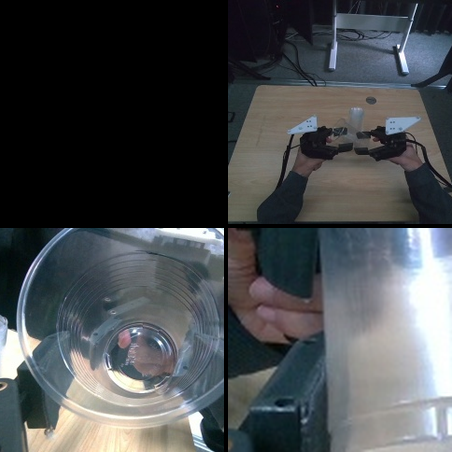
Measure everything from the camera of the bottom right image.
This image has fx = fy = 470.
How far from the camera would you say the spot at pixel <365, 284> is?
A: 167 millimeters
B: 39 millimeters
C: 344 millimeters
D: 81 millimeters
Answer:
D
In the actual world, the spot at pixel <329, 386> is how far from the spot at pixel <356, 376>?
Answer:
9 millimeters
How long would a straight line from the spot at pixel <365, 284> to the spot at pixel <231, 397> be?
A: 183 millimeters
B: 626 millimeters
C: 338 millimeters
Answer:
C
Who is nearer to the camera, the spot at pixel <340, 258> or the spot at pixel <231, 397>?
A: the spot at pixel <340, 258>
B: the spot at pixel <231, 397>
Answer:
A
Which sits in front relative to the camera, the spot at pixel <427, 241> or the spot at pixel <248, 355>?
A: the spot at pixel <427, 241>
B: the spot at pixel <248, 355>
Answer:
A
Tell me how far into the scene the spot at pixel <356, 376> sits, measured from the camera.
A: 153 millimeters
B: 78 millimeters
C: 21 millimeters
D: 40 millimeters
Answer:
B
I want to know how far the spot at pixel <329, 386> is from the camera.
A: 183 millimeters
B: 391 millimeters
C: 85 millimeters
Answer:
C
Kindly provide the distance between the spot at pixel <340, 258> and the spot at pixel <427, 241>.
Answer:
18 millimeters
